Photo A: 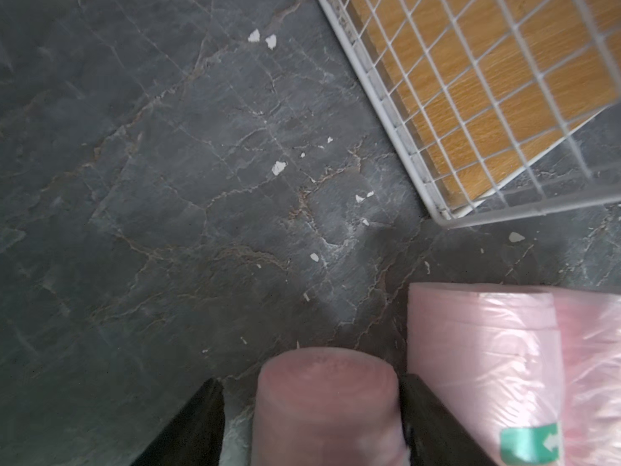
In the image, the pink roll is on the right.
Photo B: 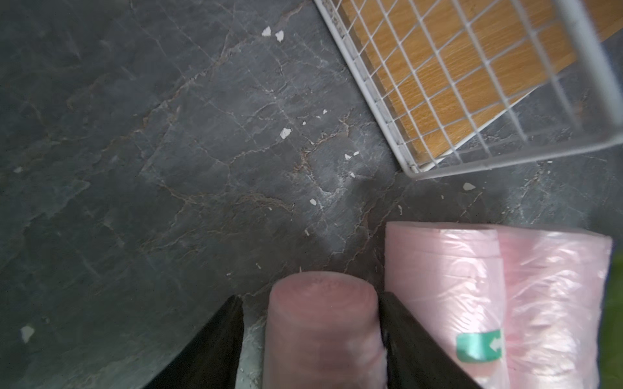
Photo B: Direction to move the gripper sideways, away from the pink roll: left.
